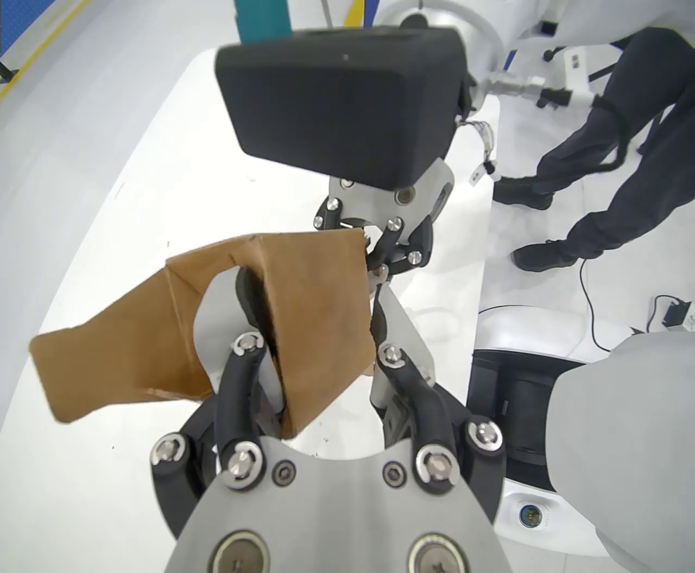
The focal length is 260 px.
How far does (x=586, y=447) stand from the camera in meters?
0.231

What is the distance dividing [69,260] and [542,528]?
188.4 cm

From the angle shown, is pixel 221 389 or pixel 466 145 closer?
pixel 221 389

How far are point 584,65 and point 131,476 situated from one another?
54.1 centimetres

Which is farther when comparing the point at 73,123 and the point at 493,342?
the point at 73,123

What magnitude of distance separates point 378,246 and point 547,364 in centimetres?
71.1

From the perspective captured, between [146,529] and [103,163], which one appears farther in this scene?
[103,163]

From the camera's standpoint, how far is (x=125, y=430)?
309 millimetres

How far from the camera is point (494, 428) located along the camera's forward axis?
0.242ft

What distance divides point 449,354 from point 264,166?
389mm

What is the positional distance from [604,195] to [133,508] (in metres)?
1.855

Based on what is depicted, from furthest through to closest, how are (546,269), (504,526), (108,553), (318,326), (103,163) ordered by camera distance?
(103,163) → (546,269) → (504,526) → (108,553) → (318,326)

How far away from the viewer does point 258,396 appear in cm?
8.5

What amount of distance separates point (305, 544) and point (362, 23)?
2.239m

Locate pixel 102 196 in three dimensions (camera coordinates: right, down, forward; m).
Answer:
(-1.160, -0.478, 1.218)

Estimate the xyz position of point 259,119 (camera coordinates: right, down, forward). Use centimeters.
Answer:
(-2.3, -5.2, 7.6)

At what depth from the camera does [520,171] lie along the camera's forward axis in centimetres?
117.6

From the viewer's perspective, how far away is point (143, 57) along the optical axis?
1.505m

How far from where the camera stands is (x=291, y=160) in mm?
81

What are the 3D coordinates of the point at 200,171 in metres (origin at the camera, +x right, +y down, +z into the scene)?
(-0.222, -0.196, 0.413)

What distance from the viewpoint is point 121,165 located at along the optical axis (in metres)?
1.268

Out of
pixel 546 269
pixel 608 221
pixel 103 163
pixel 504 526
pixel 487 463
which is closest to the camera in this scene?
pixel 487 463

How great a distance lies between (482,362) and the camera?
72.0 centimetres
